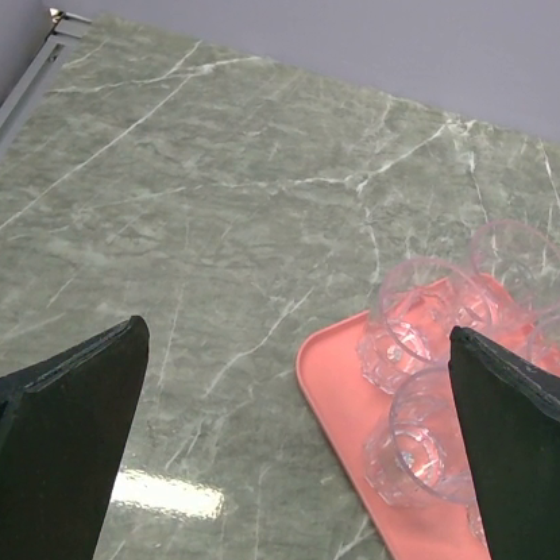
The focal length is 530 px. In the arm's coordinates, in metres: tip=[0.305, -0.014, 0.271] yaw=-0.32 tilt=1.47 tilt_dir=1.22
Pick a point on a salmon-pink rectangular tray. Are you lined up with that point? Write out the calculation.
Salmon-pink rectangular tray: at (441, 559)
Going straight down, the gripper lands at: (221, 502)
Offset right in the picture ≈ 0.157 m
Offset up in the picture ≈ -0.030 m
Picture right, in the arm's axes = (cos(yaw), sin(yaw)) = (cos(-0.32), sin(-0.32)) = (0.949, -0.315)
Picture up, in the arm's axes = (-sin(yaw), cos(yaw)) = (0.315, 0.949)
Move = offset right · picture right + offset up · picture up = 0.157 · (0.949, -0.315) + (-0.030) · (0.315, 0.949) = (0.140, -0.078) m
Goal = tip + move = (0.305, -0.014) + (0.140, -0.078) = (0.445, -0.092) m
Distance to move = √(0.140² + (-0.078)²) = 0.160 m
Lined up (within 0.02 m)? 0.160 ≥ 0.02, so no
